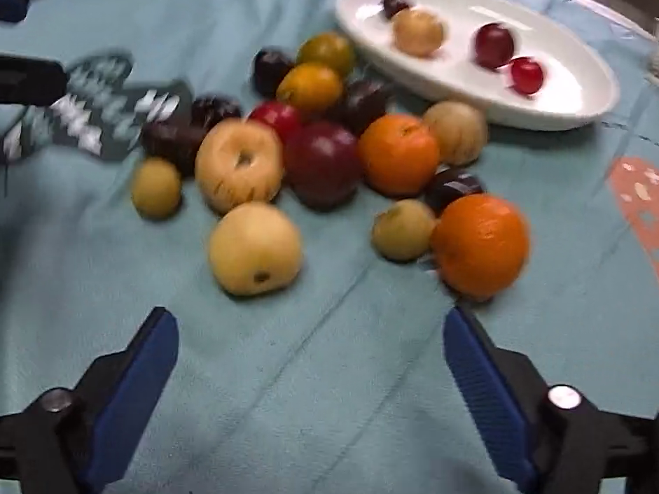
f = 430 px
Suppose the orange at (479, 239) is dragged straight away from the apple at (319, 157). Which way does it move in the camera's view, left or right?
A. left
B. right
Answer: B
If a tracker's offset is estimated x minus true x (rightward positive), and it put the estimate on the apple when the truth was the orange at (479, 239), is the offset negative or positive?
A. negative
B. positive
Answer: A
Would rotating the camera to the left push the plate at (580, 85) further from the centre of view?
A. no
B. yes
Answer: B
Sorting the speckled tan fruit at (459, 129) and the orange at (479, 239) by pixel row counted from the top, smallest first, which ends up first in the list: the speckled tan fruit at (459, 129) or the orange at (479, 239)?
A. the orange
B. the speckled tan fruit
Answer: B
